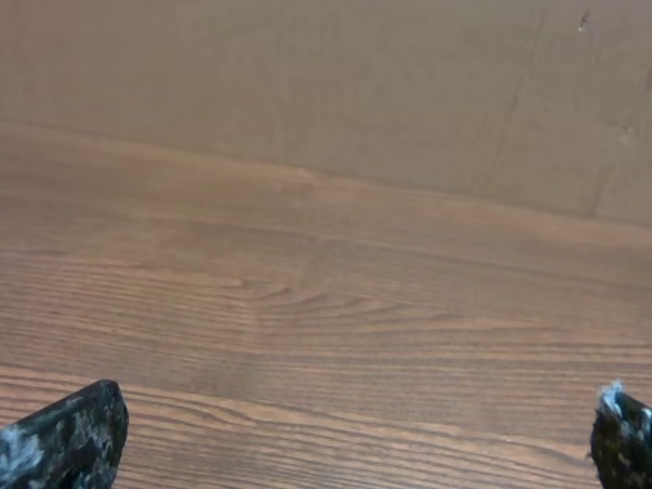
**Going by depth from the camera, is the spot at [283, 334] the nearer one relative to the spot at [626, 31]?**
yes

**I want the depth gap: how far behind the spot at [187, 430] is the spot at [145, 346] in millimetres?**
Depth difference is 52 millimetres.

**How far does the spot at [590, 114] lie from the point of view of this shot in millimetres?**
About 546 millimetres from the camera.

